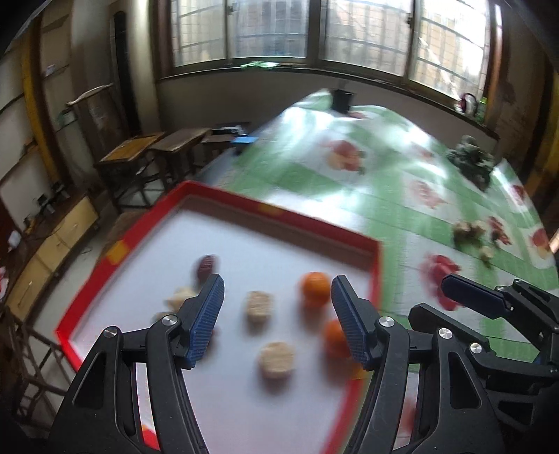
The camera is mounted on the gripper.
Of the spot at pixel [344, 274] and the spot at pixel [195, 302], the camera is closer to the spot at pixel [195, 302].
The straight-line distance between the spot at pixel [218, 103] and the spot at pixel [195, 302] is 1.68 m.
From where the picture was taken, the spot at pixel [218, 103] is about 1.39 m away.
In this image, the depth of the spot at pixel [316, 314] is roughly 0.18 m.
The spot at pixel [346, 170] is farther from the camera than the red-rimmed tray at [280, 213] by 0.11 m.
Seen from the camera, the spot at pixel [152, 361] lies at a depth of 0.05 m.
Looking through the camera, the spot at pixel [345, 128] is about 0.42 m away.
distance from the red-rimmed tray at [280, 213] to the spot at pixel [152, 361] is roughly 0.21 m
